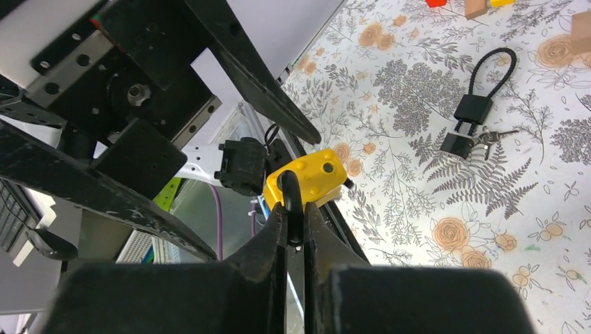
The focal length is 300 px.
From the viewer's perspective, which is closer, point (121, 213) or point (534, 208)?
point (121, 213)

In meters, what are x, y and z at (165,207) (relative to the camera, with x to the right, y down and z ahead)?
(-0.400, 0.112, 0.905)

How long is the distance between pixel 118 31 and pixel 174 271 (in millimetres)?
161

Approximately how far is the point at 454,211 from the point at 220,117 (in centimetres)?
62.6

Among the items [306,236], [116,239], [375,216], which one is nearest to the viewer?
[306,236]

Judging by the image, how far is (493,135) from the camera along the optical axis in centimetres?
35.3

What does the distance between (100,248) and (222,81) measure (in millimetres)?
2207

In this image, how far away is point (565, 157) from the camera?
30.6 centimetres

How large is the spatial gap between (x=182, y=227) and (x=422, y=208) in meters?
0.32

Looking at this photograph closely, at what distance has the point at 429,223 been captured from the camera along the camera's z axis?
1.260 feet

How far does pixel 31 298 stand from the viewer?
5.574ft

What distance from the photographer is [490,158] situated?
354 millimetres

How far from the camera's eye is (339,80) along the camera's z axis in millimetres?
560

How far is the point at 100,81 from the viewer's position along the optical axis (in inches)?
6.50

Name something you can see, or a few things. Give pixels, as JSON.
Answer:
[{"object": "black cable lock", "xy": [471, 118]}]

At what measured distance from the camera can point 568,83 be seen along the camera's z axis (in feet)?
1.05

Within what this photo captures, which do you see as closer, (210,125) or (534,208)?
(534,208)

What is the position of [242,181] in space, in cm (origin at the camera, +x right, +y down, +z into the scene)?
(-8.6, 1.8, 46.9)
